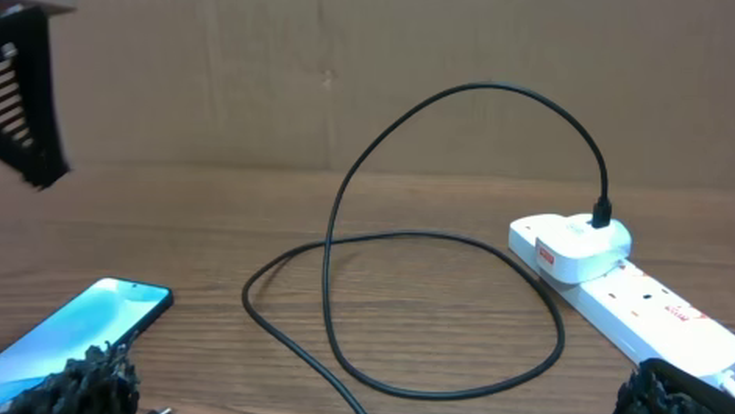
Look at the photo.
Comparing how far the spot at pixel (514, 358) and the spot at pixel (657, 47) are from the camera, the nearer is the spot at pixel (514, 358).
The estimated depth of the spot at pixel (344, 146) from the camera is 63.7 cm.
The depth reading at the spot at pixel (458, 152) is 61.2 cm.
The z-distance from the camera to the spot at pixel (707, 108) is 53.5 cm.
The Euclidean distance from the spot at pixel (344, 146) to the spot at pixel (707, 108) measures 41.6 cm.
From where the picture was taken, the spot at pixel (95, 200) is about 60.0 cm away.
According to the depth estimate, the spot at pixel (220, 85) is 63.3 cm from the camera.
